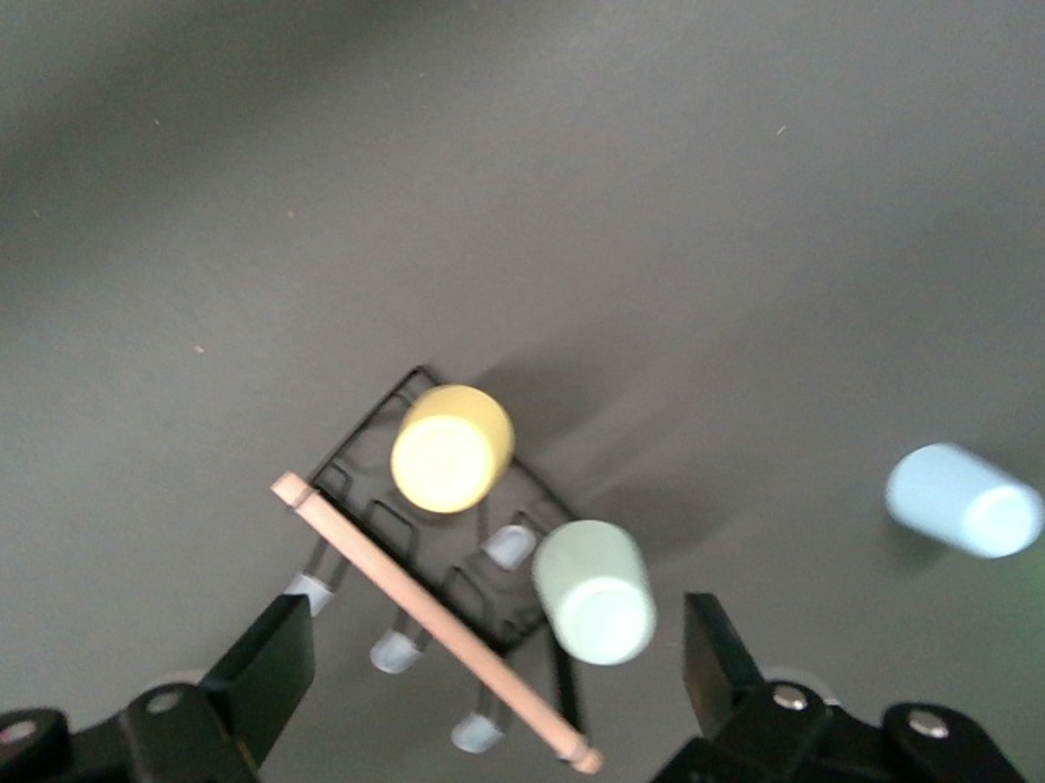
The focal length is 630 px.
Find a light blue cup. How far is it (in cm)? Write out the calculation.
Position in the image: (962, 503)
Edge pixels: (948, 545), (984, 460)
Size in the image = √((984 − 948)² + (545 − 460)²) = 92 px
Actual size ≈ 7.4 cm
Distance from the camera = focal length × actual size / size in the image = 630 × 7.4 / 92 = 50.7 cm
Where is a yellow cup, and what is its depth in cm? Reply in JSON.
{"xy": [451, 446], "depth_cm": 35.6}
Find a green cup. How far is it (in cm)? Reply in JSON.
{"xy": [595, 592], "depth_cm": 37.3}
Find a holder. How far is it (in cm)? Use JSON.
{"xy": [363, 439], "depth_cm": 50.7}
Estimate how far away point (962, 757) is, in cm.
8.9
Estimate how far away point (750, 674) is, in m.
0.115
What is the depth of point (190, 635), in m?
0.528
